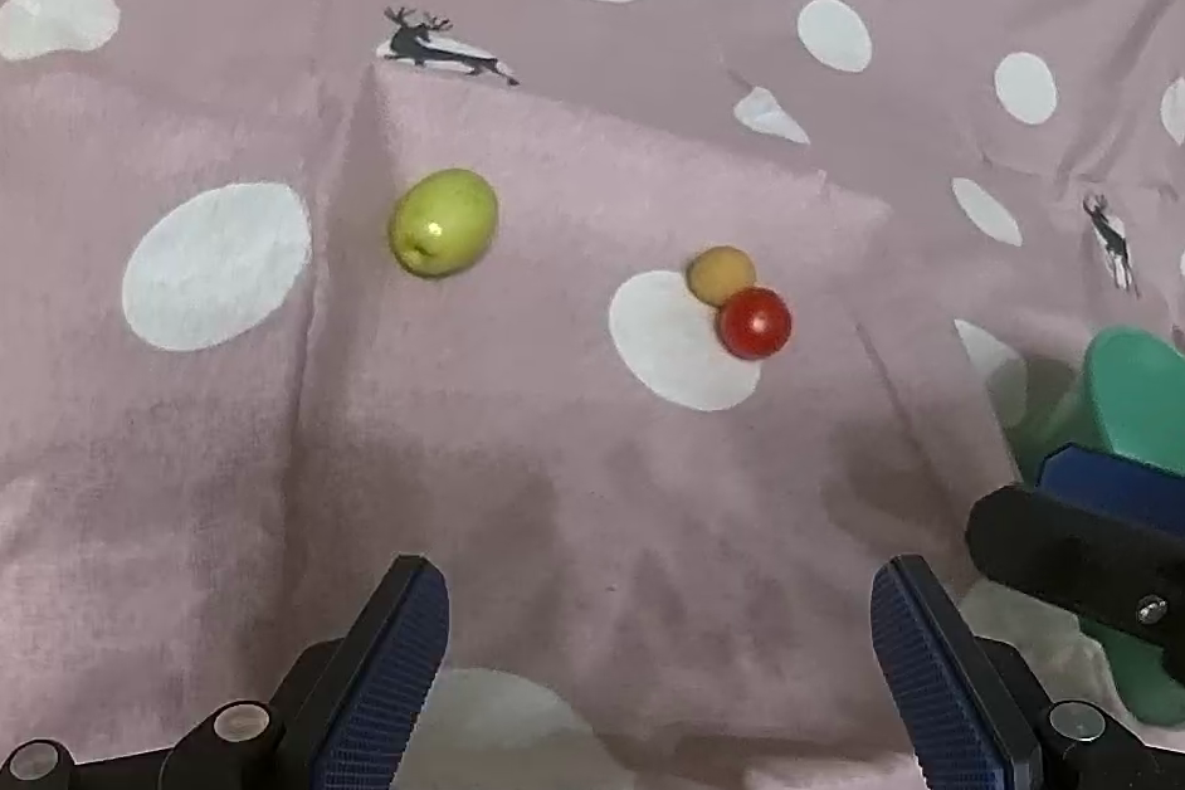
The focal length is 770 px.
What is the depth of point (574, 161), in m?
0.329
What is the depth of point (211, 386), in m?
0.189
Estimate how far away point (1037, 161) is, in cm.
62.1
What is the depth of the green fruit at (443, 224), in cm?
28.3
